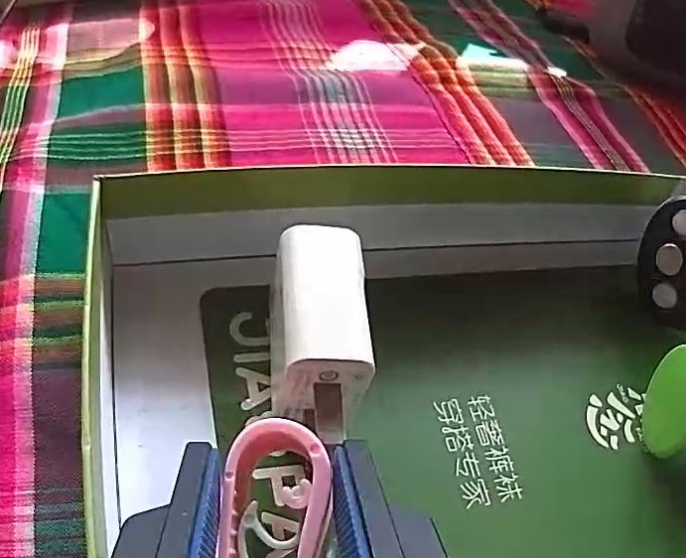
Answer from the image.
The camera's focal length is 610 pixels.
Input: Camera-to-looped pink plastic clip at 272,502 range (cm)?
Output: 13.7 cm
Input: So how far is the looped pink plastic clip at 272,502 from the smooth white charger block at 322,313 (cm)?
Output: 4.7 cm
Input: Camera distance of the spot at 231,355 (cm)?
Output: 16.1 cm
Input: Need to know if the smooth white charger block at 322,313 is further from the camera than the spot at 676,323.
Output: no
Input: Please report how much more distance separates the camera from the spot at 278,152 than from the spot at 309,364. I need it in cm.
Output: 9.6 cm
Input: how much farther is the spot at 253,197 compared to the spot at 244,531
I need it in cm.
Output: 5.1 cm
